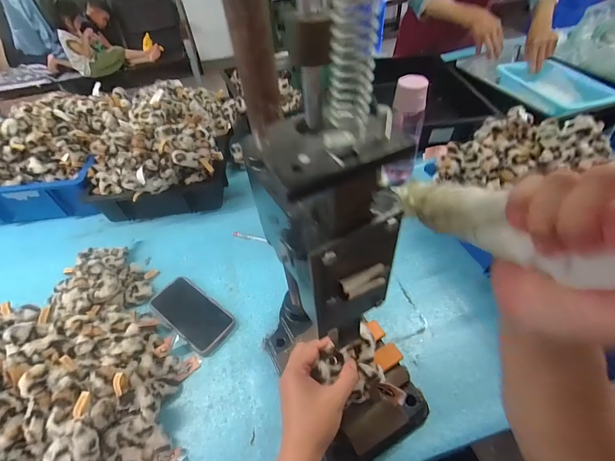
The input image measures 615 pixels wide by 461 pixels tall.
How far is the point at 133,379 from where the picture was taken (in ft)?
1.50

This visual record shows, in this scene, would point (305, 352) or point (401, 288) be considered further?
point (401, 288)

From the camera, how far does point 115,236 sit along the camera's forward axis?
2.427 feet

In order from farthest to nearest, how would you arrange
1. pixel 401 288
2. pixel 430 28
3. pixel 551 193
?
1. pixel 430 28
2. pixel 401 288
3. pixel 551 193

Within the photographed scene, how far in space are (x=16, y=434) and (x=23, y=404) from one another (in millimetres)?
37

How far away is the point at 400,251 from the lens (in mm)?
641

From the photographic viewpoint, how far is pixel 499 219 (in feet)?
0.66

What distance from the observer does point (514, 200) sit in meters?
0.19

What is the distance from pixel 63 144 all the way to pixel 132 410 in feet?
2.09

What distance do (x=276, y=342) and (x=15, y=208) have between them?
29.31 inches

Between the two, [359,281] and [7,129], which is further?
[7,129]

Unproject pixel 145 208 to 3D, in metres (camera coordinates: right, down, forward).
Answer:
(-0.384, -0.052, 0.738)

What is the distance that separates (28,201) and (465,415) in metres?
1.00

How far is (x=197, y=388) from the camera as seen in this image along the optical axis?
48.8 cm

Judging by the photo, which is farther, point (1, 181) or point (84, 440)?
point (1, 181)

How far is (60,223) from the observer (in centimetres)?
81.6

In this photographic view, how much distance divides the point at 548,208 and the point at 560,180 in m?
0.02

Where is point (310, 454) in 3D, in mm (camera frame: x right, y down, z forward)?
(3, 236, 328)

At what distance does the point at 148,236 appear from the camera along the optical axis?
73.0cm

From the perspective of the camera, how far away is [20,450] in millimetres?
423

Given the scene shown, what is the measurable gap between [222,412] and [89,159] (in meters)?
0.67

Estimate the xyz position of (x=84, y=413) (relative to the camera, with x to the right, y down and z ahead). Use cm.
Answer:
(-29.4, 24.2, 41.0)

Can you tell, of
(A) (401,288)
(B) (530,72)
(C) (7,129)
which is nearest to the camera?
(A) (401,288)
